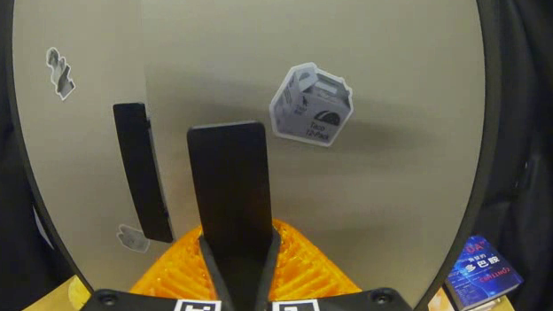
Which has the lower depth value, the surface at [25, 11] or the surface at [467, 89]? the surface at [467, 89]
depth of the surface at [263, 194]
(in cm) roughly 11.7 cm
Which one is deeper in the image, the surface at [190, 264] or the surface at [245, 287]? the surface at [245, 287]
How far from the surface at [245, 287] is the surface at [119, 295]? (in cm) roughly 6.9 cm
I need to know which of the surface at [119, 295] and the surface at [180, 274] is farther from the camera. the surface at [180, 274]
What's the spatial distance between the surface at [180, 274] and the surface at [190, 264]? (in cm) roughly 0.8 cm
